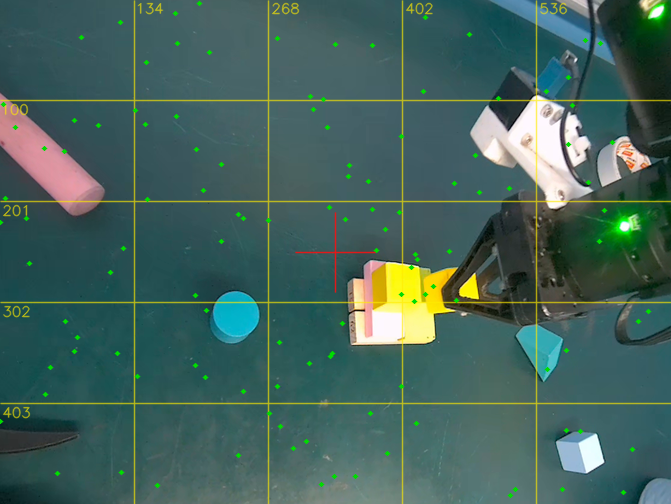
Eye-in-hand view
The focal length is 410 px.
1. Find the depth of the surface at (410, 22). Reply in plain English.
The depth is 18.9 inches.
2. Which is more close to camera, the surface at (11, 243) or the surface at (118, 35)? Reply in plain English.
the surface at (11, 243)
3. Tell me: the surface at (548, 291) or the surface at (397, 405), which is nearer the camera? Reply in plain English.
The surface at (548, 291), I think.
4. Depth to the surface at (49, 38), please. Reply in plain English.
About 13.4 inches.
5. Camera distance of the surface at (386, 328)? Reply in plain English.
Close to 12.7 inches.
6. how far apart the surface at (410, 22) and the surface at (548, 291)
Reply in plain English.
I'd say 14.9 inches.
